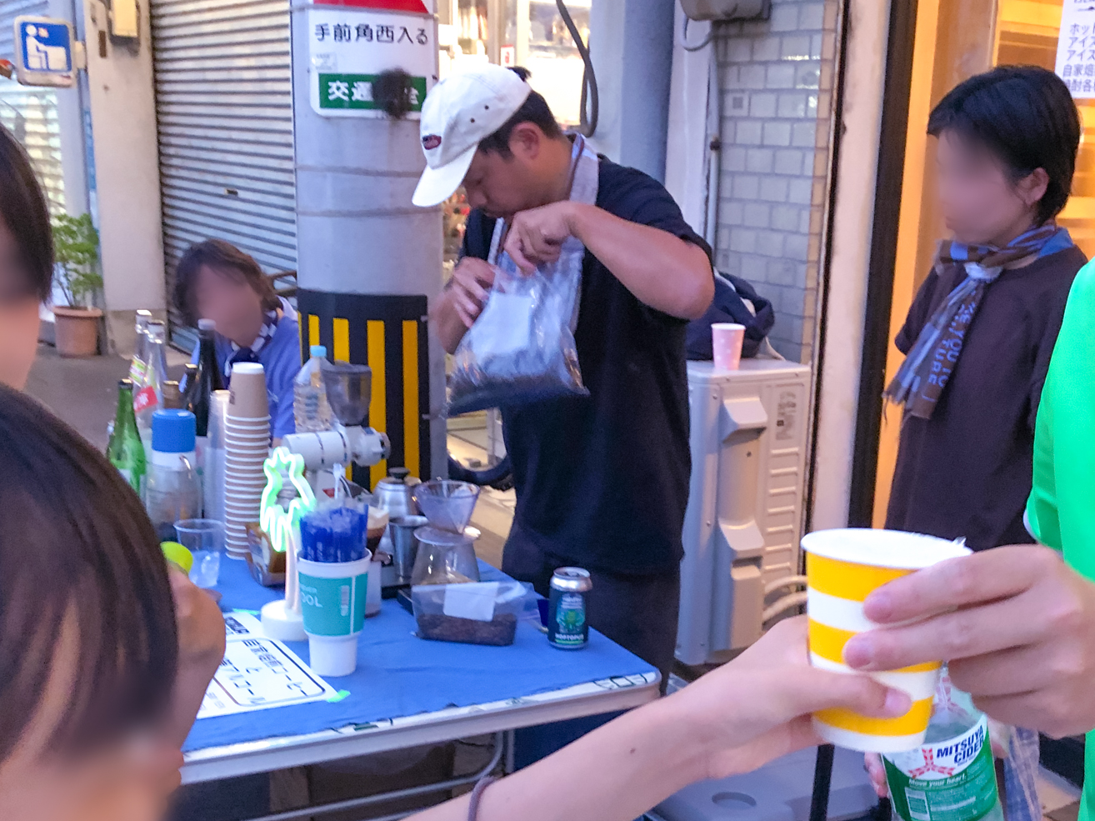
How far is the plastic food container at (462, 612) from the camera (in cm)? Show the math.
Edges: (413, 604), (525, 600)
Physical size ~ 26.0 cm
Apparent size = sqrt((525 - 413)**2 + (604 - 600)**2) = 112 px
Focal length ~ 1190 px
Depth = focal length * physical size / apparent size = 1190 * 26.0 / 112 = 276.2 cm
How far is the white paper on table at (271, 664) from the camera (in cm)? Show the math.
Edges: (205, 694), (344, 694)
Physical size ~ 29.4 cm
Apparent size = 344 - 205 = 139 px
Depth = focal length * physical size / apparent size = 1190 * 29.4 / 139 = 251.7 cm
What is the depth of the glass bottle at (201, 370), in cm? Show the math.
Edges: (206, 319), (198, 436)
Physical size ~ 39.5 cm
Apparent size = sqrt((206 - 198)**2 + (436 - 319)**2) = 117 px
Depth = focal length * physical size / apparent size = 1190 * 39.5 / 117 = 401.8 cm
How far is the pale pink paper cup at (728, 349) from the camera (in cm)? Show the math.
Edges: (728, 323), (728, 370)
Physical size ~ 20.1 cm
Apparent size = 370 - 323 = 47 px
Depth = focal length * physical size / apparent size = 1190 * 20.1 / 47 = 508.9 cm
